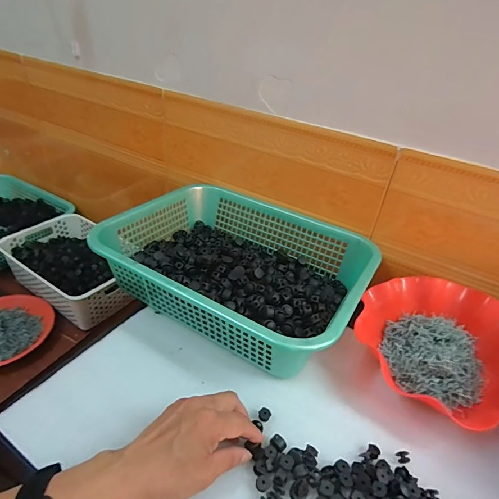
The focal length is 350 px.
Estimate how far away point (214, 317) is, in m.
0.51
